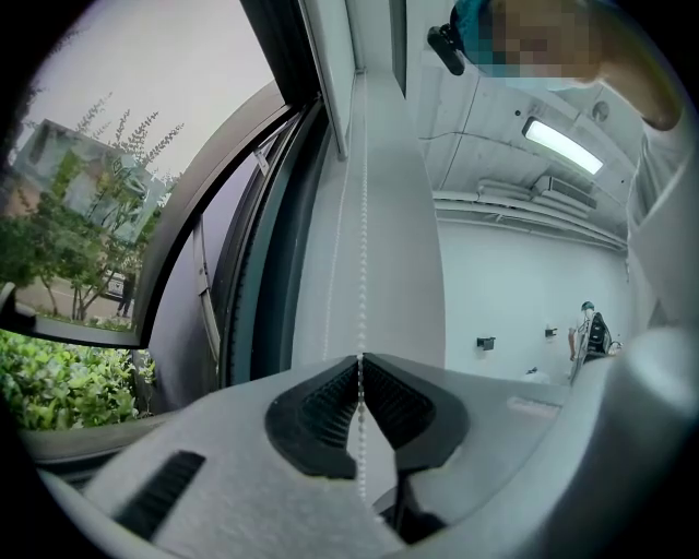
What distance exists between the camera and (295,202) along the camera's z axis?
270mm

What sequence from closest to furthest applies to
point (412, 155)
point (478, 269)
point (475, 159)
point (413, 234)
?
1. point (413, 234)
2. point (412, 155)
3. point (475, 159)
4. point (478, 269)

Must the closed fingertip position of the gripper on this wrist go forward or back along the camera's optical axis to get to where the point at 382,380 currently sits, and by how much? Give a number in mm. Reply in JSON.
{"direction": "back", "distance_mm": 26}

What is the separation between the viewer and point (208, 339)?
19.6 centimetres

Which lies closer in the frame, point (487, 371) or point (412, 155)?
point (412, 155)

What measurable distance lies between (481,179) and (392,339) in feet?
6.97

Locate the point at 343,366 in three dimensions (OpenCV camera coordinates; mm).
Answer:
(-5, 54, 94)

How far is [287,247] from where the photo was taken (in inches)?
9.77

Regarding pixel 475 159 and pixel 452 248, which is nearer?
pixel 475 159

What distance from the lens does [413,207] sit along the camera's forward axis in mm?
267

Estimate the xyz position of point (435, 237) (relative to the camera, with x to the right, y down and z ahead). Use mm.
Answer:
(134, -66, 246)

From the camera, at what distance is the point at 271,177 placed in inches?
9.21

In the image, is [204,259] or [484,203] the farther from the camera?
[484,203]

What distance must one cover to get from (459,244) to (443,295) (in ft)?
6.11

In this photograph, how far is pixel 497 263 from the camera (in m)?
1.54

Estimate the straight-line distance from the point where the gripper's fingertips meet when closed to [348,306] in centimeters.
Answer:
13.4

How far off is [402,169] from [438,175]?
1694 millimetres

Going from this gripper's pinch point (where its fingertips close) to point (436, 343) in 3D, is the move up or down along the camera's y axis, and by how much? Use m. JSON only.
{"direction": "down", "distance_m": 0.038}

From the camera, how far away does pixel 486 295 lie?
58.75 inches

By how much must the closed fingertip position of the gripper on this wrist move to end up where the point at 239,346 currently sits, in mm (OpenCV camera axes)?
(-150, 34, 66)

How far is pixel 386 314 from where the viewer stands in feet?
0.75

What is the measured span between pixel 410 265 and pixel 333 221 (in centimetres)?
15.5

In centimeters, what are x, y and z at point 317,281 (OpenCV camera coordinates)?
(-5.6, 0.5, 26.3)

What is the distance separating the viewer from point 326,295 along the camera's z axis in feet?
0.83

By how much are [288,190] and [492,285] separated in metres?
2.08

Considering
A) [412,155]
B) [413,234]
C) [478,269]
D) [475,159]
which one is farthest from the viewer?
[478,269]

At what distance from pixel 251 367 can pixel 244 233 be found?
0.20 metres
